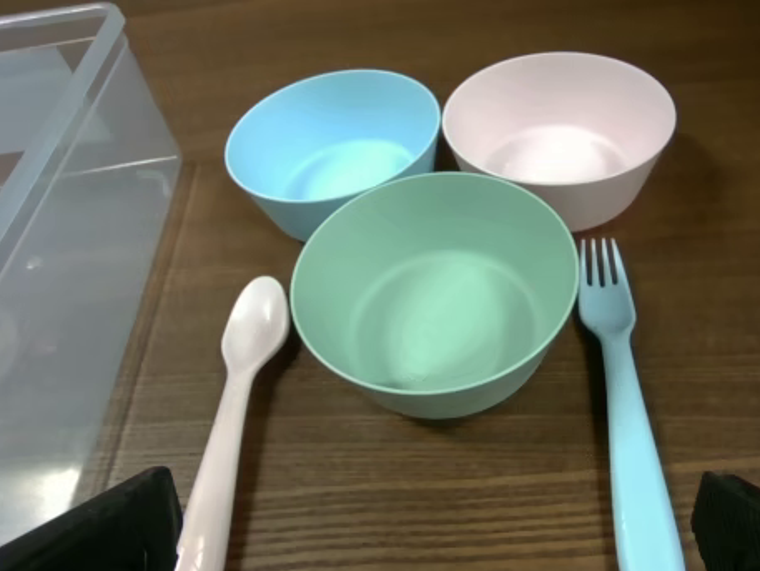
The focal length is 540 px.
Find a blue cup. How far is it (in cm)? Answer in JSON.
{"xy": [335, 135], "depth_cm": 35.1}
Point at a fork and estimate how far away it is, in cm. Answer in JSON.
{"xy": [646, 526], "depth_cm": 19.0}
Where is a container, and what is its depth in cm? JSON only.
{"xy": [50, 150], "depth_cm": 22.5}
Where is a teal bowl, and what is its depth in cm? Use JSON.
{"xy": [434, 285], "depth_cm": 27.9}
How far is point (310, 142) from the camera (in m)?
0.346
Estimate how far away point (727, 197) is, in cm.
29.8
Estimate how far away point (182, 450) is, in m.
0.236
